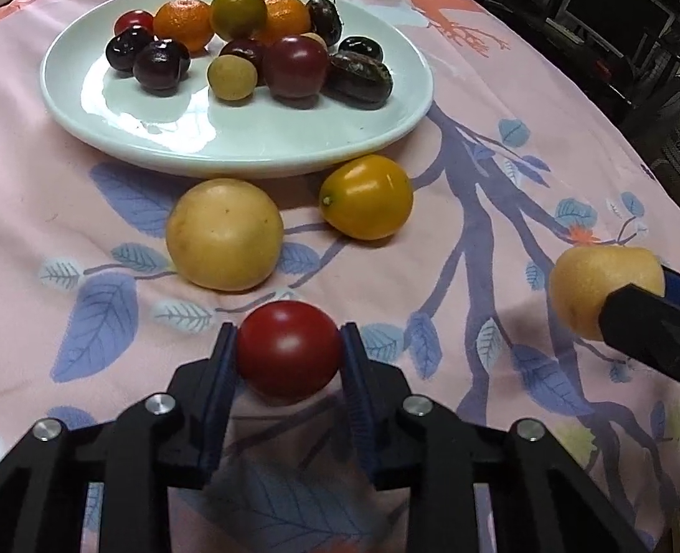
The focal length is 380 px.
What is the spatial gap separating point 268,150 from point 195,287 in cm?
8.5

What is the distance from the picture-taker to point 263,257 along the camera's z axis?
137 millimetres

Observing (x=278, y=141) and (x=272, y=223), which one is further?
(x=278, y=141)

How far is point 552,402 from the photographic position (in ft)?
0.511

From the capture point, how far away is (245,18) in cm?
19.4

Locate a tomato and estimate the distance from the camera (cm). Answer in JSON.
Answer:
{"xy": [289, 348], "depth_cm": 10.7}

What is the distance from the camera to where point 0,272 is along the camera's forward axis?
0.120 metres

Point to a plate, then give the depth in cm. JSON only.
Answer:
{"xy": [238, 139], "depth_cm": 18.7}

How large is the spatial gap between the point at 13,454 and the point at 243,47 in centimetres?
23.0

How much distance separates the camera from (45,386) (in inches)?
4.18

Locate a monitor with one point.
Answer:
[618,5]

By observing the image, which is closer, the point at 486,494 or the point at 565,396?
the point at 486,494

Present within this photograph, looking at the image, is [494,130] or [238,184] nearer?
[238,184]

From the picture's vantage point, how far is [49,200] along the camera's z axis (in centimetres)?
14.5

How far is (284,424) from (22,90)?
0.276 m

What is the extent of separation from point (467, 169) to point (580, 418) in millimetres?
160

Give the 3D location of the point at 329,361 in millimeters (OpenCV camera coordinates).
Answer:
(-3, 25, 113)

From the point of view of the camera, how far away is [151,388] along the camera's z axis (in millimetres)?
120

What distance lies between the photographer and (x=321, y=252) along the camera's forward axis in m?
0.168

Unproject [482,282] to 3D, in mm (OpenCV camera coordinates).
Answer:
(71, 4, 182)
